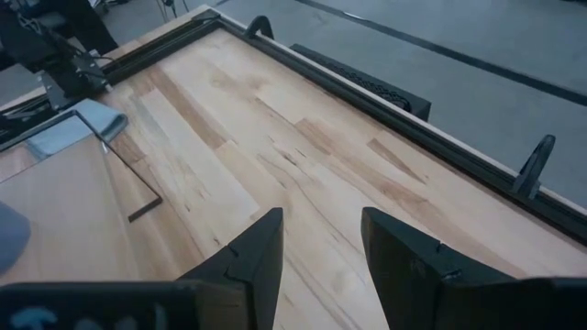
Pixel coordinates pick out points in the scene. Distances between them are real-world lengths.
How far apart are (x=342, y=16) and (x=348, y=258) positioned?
256.3 centimetres

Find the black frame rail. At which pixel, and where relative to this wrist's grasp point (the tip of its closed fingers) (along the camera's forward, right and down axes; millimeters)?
[367,104], offset (373, 108, -119)

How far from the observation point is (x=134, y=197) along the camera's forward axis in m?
0.466

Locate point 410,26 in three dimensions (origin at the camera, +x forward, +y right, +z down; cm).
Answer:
(222.4, 87.4, -106.0)

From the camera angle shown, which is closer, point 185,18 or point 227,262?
point 227,262

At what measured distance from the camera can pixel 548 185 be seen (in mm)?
1280

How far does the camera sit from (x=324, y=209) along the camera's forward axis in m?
0.394

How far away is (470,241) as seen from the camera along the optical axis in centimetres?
33.5

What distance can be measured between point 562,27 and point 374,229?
265.2cm

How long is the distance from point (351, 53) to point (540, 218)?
2.024 m

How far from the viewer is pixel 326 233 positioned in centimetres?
37.3

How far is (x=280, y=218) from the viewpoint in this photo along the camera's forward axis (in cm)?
9.5

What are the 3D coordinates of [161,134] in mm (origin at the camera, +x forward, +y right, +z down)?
(549, -245, -60)

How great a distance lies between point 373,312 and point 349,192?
15.0 cm

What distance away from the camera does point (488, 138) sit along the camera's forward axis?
1490 mm

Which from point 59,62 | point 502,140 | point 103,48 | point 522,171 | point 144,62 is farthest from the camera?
point 502,140

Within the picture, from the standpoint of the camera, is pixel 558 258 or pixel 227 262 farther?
pixel 558 258

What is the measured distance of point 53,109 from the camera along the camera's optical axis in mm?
646
